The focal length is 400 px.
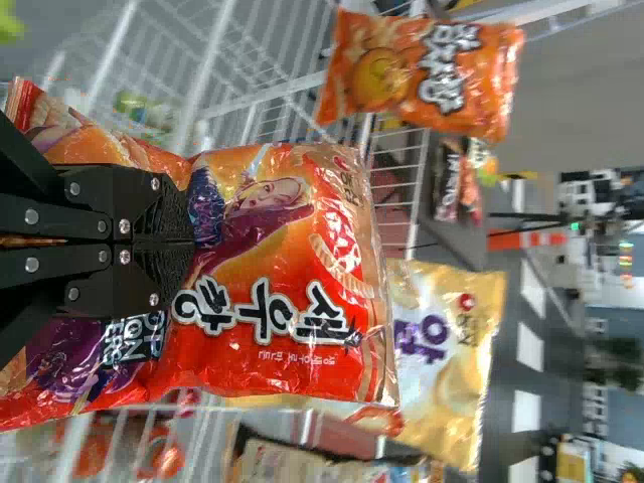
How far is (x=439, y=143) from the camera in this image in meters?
1.17

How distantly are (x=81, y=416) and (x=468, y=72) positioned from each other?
484mm

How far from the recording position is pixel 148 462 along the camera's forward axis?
1.476ft

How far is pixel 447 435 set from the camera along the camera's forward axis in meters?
0.35

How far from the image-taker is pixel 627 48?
1.44m

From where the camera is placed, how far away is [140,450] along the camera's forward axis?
45.2 centimetres

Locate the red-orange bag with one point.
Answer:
[271,331]

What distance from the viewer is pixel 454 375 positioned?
0.35 metres

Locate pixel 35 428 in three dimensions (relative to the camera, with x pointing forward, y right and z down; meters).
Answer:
(0.432, -0.320, 0.209)

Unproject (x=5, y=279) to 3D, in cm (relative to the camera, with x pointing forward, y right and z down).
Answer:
(8.6, -7.0, 0.9)

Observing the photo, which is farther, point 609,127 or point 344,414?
point 609,127

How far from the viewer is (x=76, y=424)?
264mm

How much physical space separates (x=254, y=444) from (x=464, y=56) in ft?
1.51

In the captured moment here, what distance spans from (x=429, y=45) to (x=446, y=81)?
49 millimetres

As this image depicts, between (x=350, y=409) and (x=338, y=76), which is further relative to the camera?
(x=338, y=76)

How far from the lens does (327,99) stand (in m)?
0.50

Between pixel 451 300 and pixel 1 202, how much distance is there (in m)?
0.35

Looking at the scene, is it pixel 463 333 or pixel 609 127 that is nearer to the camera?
pixel 463 333
